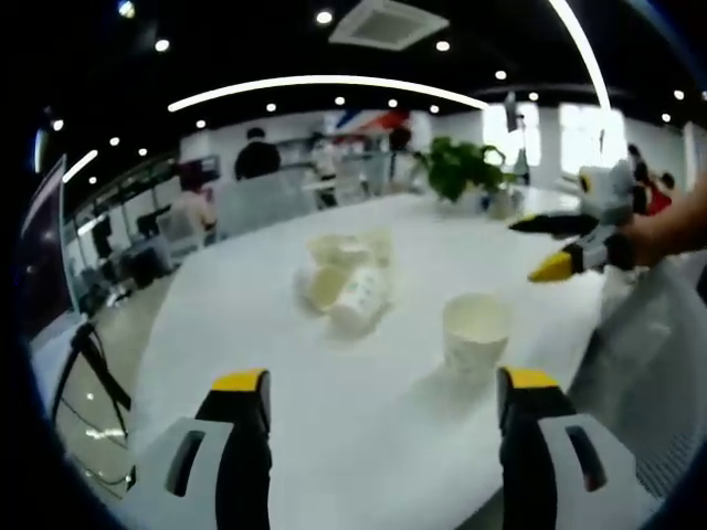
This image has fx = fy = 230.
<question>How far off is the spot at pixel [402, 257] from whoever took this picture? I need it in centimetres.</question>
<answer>53.8 cm.</answer>
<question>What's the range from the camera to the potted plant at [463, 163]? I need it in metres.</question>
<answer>0.711 m.</answer>
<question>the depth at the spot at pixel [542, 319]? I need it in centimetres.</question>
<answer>28.5 cm.</answer>
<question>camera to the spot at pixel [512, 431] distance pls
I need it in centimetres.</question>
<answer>6.3 cm.</answer>
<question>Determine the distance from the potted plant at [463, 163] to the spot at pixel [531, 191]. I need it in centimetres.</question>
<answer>115.6 cm.</answer>
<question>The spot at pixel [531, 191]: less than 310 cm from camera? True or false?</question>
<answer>True.</answer>
